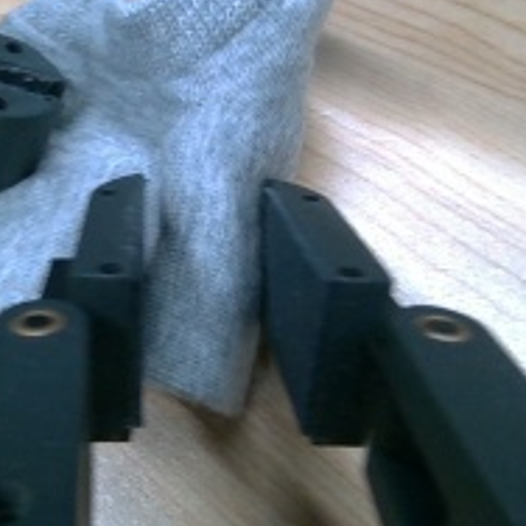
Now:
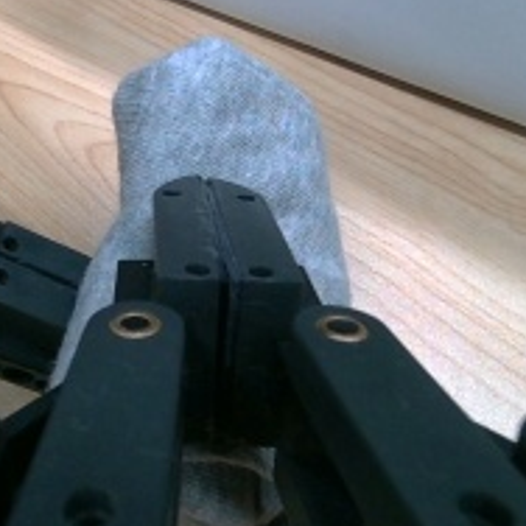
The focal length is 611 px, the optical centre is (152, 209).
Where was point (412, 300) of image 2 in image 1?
[405, 207]
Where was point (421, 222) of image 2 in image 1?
[418, 114]
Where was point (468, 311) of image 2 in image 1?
[473, 215]
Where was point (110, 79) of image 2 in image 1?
out of view
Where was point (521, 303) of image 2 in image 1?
out of view
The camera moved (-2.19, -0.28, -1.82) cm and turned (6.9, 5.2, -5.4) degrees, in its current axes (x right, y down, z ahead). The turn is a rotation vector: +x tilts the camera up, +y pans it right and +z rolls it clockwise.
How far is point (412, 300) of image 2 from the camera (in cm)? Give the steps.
Match in image 1: (405, 207)
Lens distortion: small
Corrected for the turn = (405, 207) rotated by (-6.9, -5.2, 5.4) degrees = (340, 301)
Parallax in x = 340 - 412 = -72 px
Pixels from centre = 340 - 152 = 188 px
Depth = (focal length * move right - pixels from centre * move ahead) / parallax = (611 * (-2.19) - 188 * (-1.82)) / (-72) = (-1338.09 - (-342.16)) / (-72) = -995.93 / (-72) = 13.8 cm
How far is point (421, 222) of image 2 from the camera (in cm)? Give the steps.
Match in image 1: (418, 114)
Lens distortion: small
Corrected for the turn = (418, 114) rotated by (-6.9, -5.2, 5.4) degrees = (356, 212)
Parallax in x = 356 - 421 = -65 px
Pixels from centre = 356 - 152 = 204 px
Depth = (focal length * move right - pixels from centre * move ahead) / parallax = (611 * (-2.19) - 204 * (-1.82)) / (-65) = (-1338.09 - (-371.28)) / (-65) = -966.81 / (-65) = 14.9 cm
